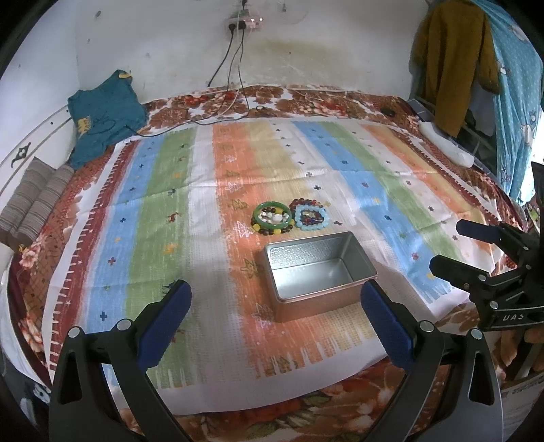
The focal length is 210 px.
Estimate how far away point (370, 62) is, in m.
0.894
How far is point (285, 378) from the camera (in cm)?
20.5
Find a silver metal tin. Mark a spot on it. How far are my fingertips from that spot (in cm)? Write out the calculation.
Where the fingertips would meet: at (275, 278), depth ≈ 13.1 cm
Silver metal tin: at (314, 275), depth ≈ 31.9 cm
Ahead = object depth - fingertip depth = 31.9 - 13.1 = 18.8 cm
Right of the fingertips ≈ 6.1 cm
Down from the fingertips ≈ 4.6 cm
Distance = √(ahead² + right² + down²) = √(18.8² + 6.1² + 4.6²) = 20.3 cm
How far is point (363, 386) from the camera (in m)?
0.178
